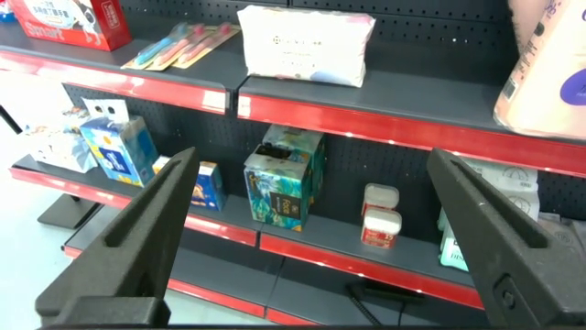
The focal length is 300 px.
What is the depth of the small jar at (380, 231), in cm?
72.2
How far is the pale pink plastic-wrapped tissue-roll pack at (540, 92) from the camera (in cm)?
36.3
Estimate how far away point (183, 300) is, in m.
1.053
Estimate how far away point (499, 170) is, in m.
0.588
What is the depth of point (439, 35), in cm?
58.9
